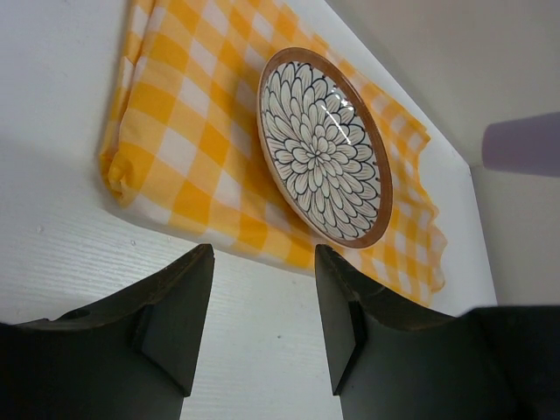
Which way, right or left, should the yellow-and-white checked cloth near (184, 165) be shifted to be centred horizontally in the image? Right.
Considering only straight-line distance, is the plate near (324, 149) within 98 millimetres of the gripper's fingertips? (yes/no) No.
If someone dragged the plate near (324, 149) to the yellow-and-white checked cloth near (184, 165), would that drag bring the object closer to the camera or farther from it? Closer.
